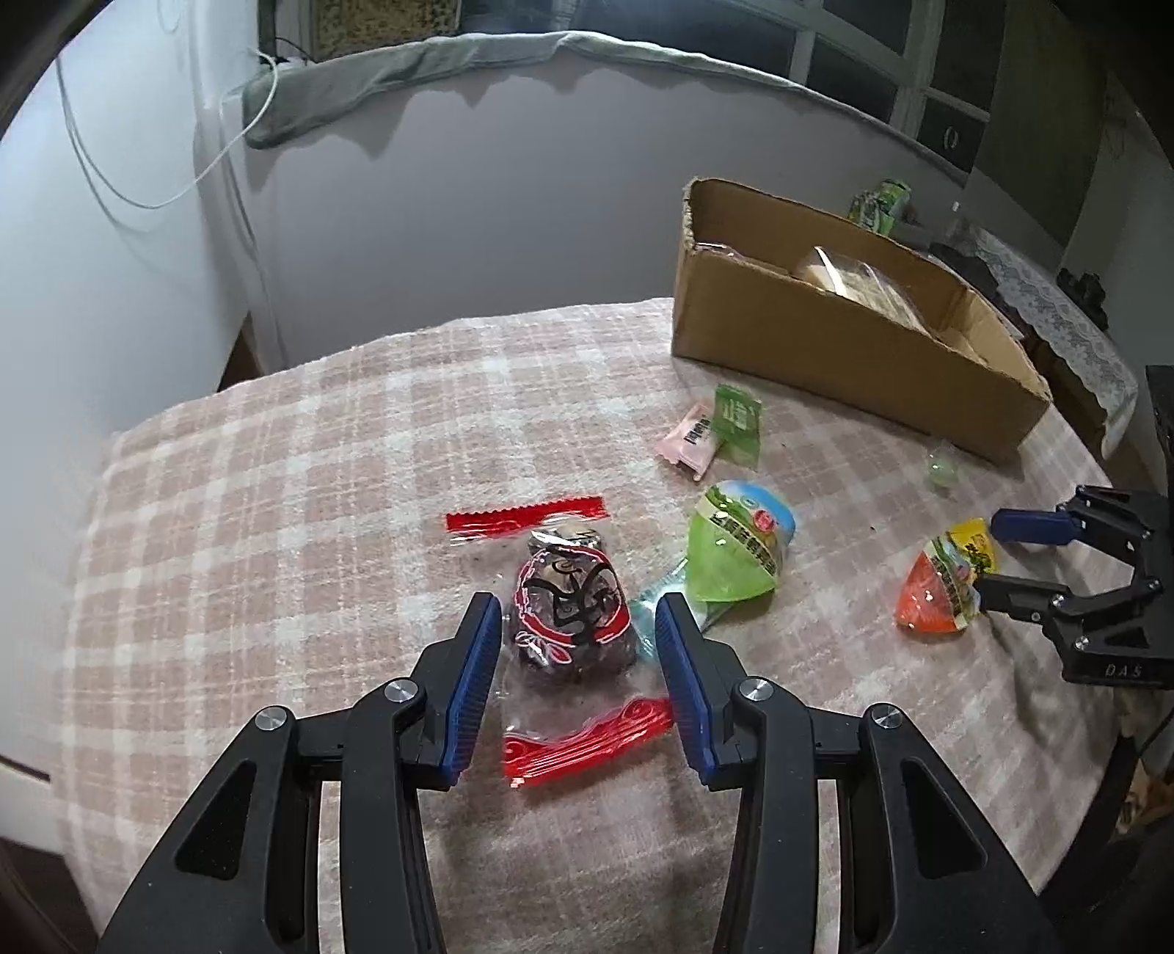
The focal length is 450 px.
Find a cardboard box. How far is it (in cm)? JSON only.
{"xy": [756, 332], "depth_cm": 19.9}
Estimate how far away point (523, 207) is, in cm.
54.1
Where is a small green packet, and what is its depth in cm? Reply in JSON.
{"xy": [735, 422], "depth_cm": 19.0}
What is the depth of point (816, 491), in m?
0.18
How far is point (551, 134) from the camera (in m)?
0.47
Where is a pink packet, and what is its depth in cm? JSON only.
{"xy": [690, 445], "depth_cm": 18.4}
